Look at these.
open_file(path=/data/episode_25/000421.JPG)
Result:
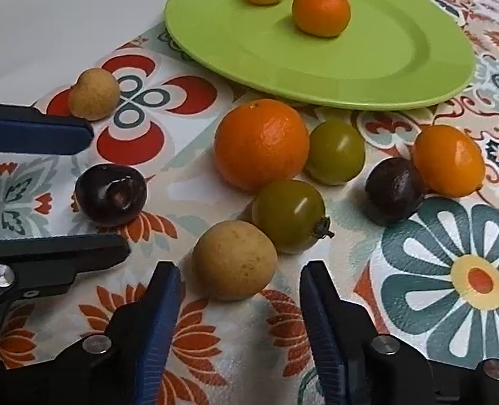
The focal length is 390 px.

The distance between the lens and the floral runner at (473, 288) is 14 centimetres.
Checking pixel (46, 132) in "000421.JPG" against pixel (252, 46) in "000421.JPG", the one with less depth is pixel (46, 132) in "000421.JPG".
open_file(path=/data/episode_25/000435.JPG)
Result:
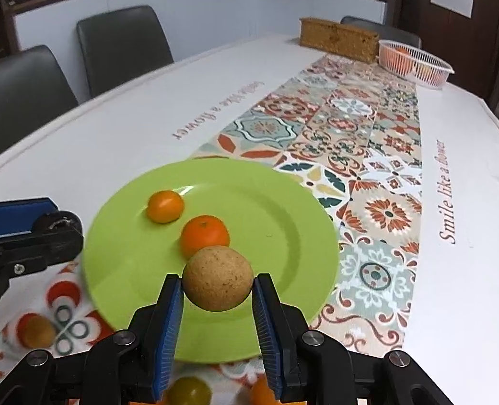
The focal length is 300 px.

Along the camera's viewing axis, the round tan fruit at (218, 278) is 11 centimetres out.
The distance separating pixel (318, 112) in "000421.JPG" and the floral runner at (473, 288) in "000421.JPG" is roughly 12 centimetres.
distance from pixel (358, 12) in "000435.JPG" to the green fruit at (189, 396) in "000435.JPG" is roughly 195 centimetres
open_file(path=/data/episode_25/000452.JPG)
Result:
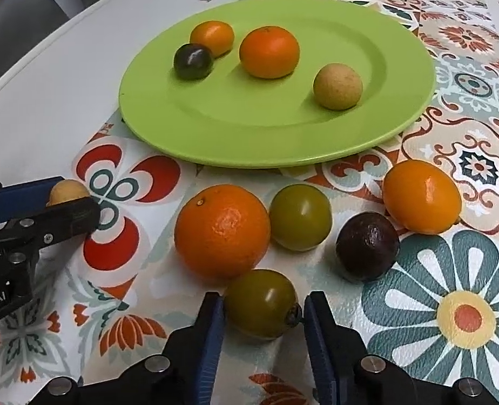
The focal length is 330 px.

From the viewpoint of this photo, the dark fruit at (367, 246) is 12 centimetres away.
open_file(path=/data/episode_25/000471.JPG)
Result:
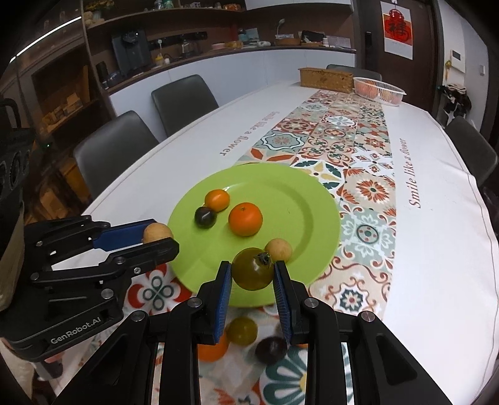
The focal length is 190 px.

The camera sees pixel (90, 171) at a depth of 58 centimetres.
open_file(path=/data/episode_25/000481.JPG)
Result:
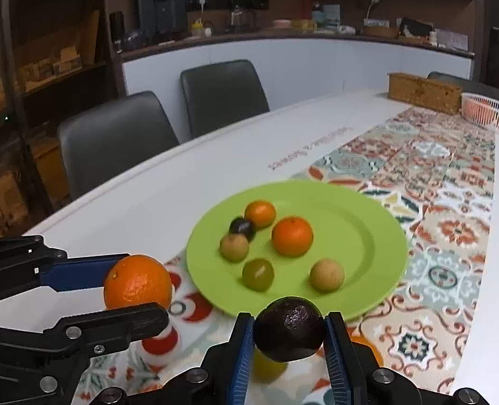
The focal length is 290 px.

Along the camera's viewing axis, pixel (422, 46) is 143 centimetres out.
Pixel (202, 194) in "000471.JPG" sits 28 centimetres from the camera.
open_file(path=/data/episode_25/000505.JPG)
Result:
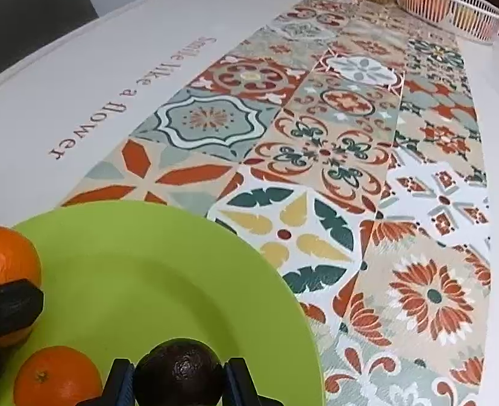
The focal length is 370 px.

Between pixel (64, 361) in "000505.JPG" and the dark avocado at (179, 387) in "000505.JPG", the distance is 6 centimetres.
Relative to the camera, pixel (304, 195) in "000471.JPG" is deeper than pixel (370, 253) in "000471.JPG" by 6 centimetres.
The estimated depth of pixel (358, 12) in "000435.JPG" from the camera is 144 centimetres.
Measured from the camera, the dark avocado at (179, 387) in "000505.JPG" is 10 centimetres away.
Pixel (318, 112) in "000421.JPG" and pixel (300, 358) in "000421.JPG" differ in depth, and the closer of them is pixel (300, 358) in "000421.JPG".
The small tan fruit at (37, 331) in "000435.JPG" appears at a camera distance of 16 centimetres.
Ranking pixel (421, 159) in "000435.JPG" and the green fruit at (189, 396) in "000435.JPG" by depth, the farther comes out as pixel (421, 159) in "000435.JPG".
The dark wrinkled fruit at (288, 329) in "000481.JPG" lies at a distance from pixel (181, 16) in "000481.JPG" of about 162 centimetres.
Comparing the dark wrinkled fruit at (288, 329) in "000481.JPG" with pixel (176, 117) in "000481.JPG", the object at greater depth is pixel (176, 117) in "000481.JPG".
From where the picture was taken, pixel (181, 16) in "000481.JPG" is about 129 centimetres away.
